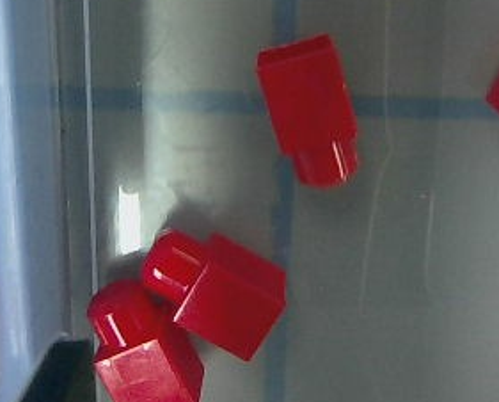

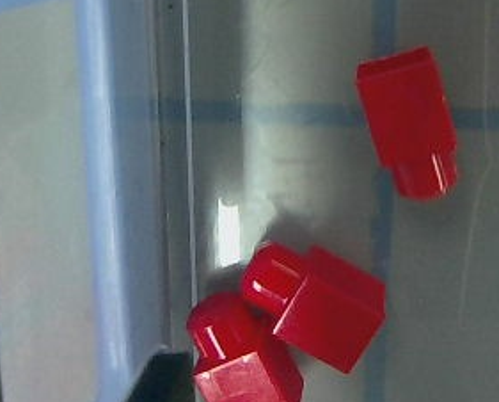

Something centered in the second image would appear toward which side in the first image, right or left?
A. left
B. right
A
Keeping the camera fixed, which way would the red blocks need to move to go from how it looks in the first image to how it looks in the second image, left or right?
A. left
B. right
B
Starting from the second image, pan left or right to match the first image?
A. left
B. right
B
